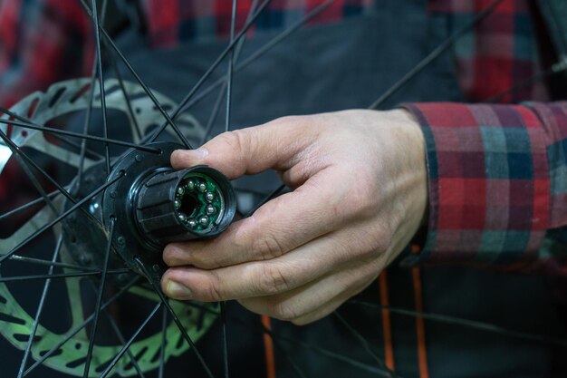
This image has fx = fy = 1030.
* **the black hub body seen at (147, 209) to the checkered fabric cuff seen at (487, 181) straight line (centimetres):** 24.6
* **camera proximity the black hub body seen at (147, 209) vs the checkered fabric cuff seen at (487, 181):** black hub body
* **the spot at pixel (528, 259) vs the spot at pixel (148, 214) nearer:** spot at pixel (148, 214)
* **camera depth of the spot at pixel (379, 319) (centimetres):** 78.8
